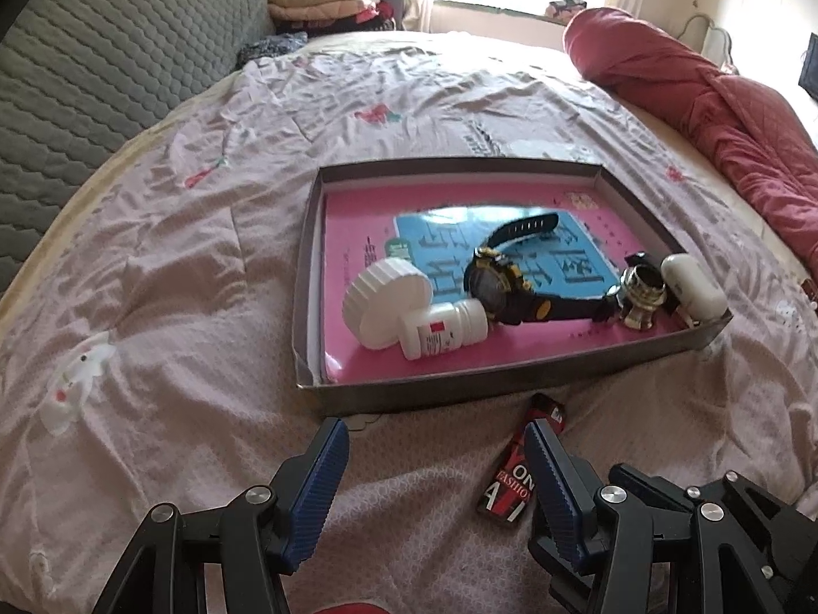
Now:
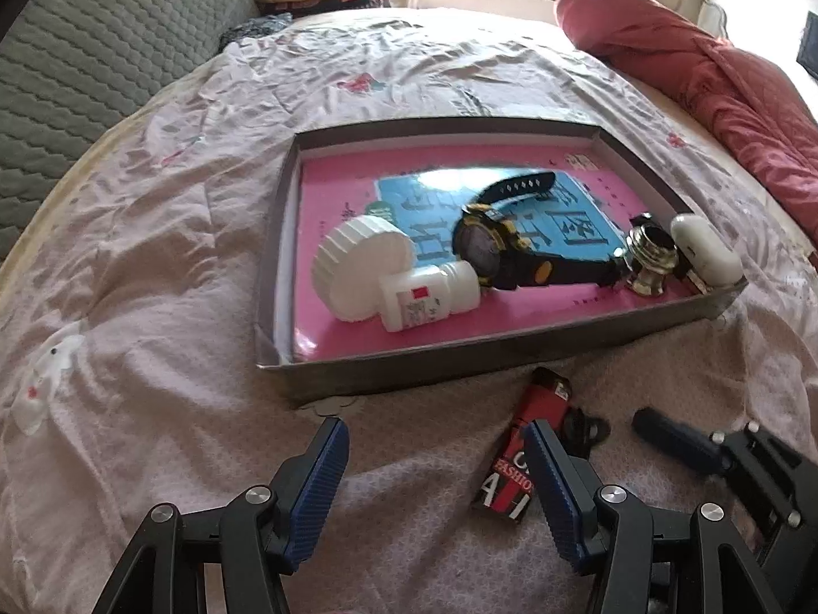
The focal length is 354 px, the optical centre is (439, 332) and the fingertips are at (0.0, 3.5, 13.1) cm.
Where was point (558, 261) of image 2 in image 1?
[557, 300]
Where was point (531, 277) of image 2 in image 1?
[533, 314]
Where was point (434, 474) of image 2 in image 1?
[446, 481]
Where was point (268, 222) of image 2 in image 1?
[298, 254]
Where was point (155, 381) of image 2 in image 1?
[193, 394]
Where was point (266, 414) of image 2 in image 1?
[300, 427]
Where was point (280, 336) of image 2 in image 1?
[311, 359]
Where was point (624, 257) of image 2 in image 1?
[617, 295]
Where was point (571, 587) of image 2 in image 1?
[565, 585]
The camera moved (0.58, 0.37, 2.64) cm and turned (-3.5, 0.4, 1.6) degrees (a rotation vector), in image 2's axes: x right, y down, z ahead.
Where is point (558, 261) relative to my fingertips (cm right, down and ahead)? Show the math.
Same point in image 1: (557, 300)
Lens distortion: too large to triangulate
Estimated depth ≈ 17.5 cm
Right of the camera ≈ 6.2 cm
Down from the camera ≈ -3.7 cm
From the fingertips = (right, down, depth) − fingertips = (6.2, -3.7, 17.5) − (0.0, 3.5, 13.1) = (6.2, -7.2, 4.4) cm
Would the fingertips close on that exact spot? no
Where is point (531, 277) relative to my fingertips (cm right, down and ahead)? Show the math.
Same point in image 1: (533, 314)
Lens distortion: small
Corrected for the turn = (533, 314) rotated by (3.5, -0.4, -1.6) degrees = (530, 290)
Parallax in y = 290 − 277 = 13 px
Pixels from centre = 290 − 332 = -42 px
Depth = (focal length × move down − pixels from centre × move ahead) ÷ parallax = (354 × 0.37 − (-42) × 2.64) ÷ 13 = (130.98 − (-110.88)) ÷ 13 = 241.86 ÷ 13 = 18.6 cm
Right of the camera ≈ 5.0 cm
Down from the camera ≈ -3.0 cm
From the fingertips = (right, down, depth) − fingertips = (5.0, -3.0, 18.6) − (0.0, 3.5, 13.1) = (5.0, -6.5, 5.5) cm
Would the fingertips close on that exact spot? no
